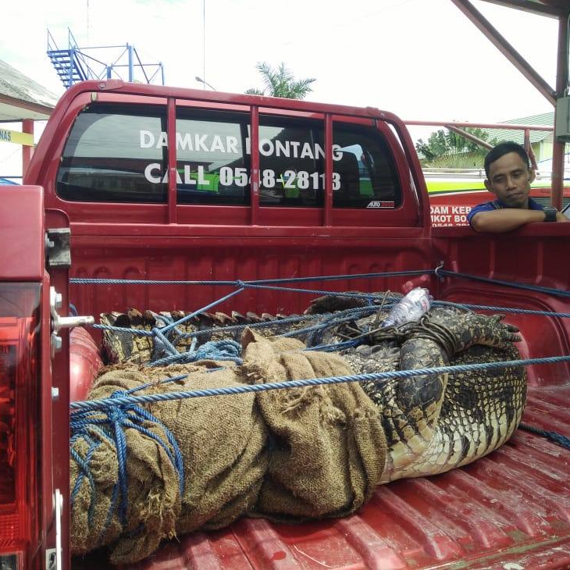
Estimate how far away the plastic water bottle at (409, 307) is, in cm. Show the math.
Endpoints: (383, 327), (426, 289)
True size ≈ 20.9 cm
Size in the image = sqrt((426 - 383)^2 + (327 - 289)^2) = 57 px
Focal length ≈ 590 px
Depth = focal length * true size / size in the image = 590 * 20.9 / 57 = 216.3 cm
